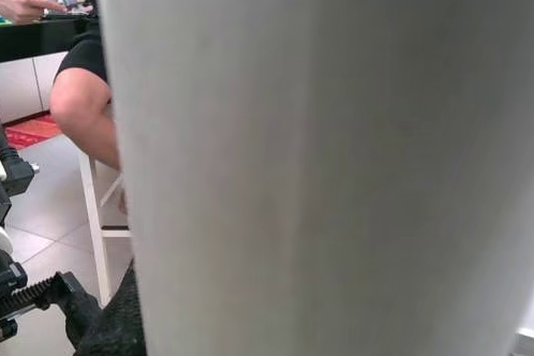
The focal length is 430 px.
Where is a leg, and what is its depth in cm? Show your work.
Pixel: (80, 95)
Edge pixels: (75, 68), (87, 154)
Span in the image = sqrt((87 - 75)^2 + (154 - 68)^2) = 87 px
True span ≈ 17.3 cm
Depth = focal length * true span / span in the image = 430 * 17.3 / 87 = 85.5 cm
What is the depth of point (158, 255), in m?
0.06
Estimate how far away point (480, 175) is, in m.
0.05
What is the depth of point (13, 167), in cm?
19.6
